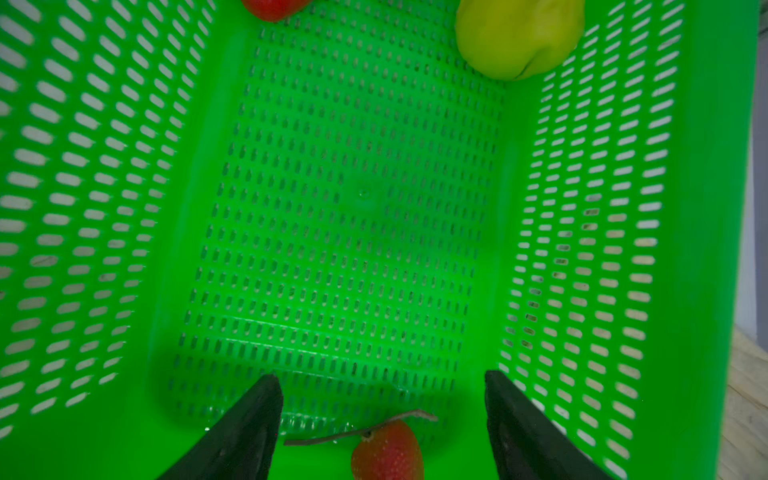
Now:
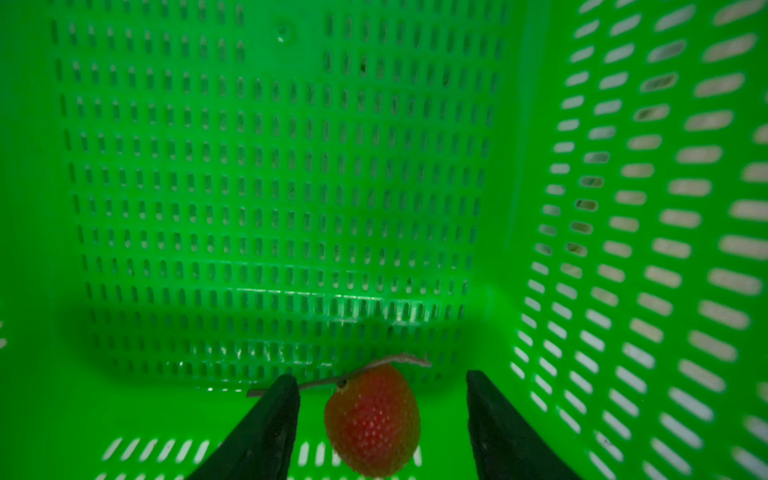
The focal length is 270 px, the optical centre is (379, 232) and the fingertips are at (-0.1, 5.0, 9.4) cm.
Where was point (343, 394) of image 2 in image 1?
[369, 442]
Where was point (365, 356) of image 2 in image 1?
[381, 415]
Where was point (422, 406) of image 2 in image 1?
[424, 460]
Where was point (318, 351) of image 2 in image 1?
[345, 409]
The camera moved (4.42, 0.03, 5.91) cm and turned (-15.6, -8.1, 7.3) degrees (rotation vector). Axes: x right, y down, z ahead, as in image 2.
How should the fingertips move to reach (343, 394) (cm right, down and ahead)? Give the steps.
Match in image 1: (369, 442)
Lens distortion: small
Without the rotation = (369, 442) rotated by (15.6, 8.1, -7.3) degrees = (425, 342)
Shift in x = 425 - 343 = 82 px
Pixels from centre = 425 - 379 = 46 px
Depth = (focal length * move right - pixels from centre * move ahead) / shift = (270 * 4.42 - 46 * 5.91) / 82 = (1193.4 - 271.86) / 82 = 921.54 / 82 = 11.2 cm
Right of the camera ~ -1.5 cm
Down from the camera ~ 6.3 cm
From the fingertips = (right, down, depth) - fingertips = (-1.5, 6.3, 11.2) - (-0.1, 5.0, 9.4) = (-1.4, 1.3, 1.8) cm
Between the fingers? no
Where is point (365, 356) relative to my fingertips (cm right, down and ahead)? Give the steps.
Match in image 1: (381, 415)
Lens distortion: small
Without the rotation = (381, 415) rotated by (15.6, 8.1, -7.3) degrees = (433, 321)
Shift in x = 433 - 365 = 68 px
Pixels from centre = 433 - 379 = 54 px
Depth = (focal length * move right - pixels from centre * move ahead) / shift = (270 * 4.42 - 54 * 5.91) / 68 = (1193.4 - 319.14) / 68 = 874.26 / 68 = 12.9 cm
Right of the camera ~ -0.7 cm
Down from the camera ~ 5.5 cm
From the fingertips = (right, down, depth) - fingertips = (-0.7, 5.5, 12.9) - (-0.1, 5.0, 9.4) = (-0.6, 0.5, 3.5) cm
Between the fingers? no
